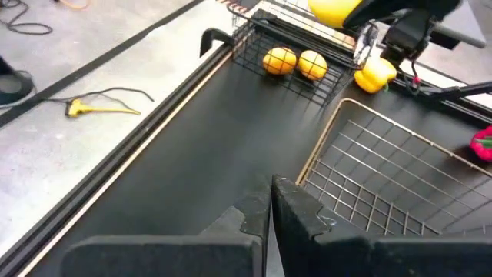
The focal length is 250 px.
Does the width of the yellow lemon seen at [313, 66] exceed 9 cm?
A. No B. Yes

A. No

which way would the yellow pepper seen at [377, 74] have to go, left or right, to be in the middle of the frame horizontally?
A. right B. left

B. left

